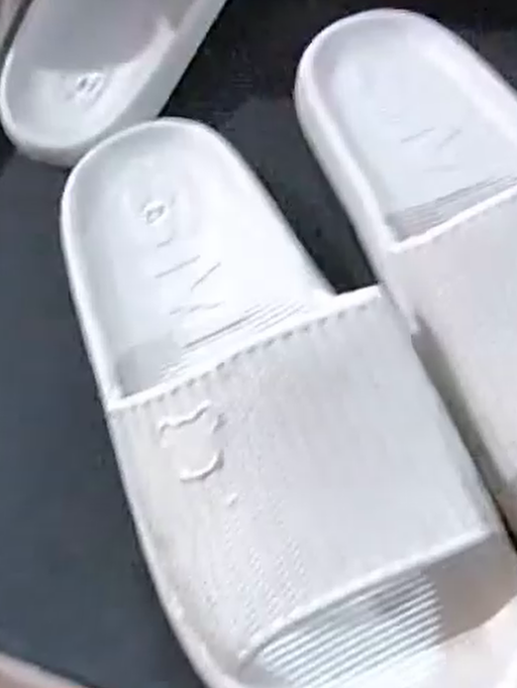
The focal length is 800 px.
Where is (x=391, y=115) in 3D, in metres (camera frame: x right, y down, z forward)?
(0.063, -0.108, 0.367)

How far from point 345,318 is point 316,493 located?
5.6 centimetres

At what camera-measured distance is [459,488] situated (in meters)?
0.26

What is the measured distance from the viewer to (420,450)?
258 mm

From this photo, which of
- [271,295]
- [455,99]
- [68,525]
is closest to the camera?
[271,295]

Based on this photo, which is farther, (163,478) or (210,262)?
(210,262)

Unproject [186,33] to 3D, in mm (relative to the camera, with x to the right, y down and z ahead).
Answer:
(-36, -155, 395)

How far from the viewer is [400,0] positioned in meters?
0.42

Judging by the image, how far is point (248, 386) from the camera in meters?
0.26

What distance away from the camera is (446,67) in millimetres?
369

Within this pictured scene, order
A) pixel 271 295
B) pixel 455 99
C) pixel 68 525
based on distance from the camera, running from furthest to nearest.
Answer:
pixel 68 525 → pixel 455 99 → pixel 271 295

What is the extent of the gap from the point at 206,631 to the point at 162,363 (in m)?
0.10

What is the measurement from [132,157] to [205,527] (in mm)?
181

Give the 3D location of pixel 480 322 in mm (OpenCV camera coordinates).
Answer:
(77, -7, 274)

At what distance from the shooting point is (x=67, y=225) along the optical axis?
359 mm

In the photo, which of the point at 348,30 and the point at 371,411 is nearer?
the point at 371,411

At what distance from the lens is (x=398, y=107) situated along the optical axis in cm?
36.8

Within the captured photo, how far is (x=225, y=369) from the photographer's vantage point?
265 mm

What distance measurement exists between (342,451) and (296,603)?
0.160 feet

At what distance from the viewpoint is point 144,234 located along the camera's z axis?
14.06 inches

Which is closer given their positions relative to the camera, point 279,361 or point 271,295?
point 279,361

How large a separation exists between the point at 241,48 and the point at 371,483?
0.927 ft

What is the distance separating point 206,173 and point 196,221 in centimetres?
2.4
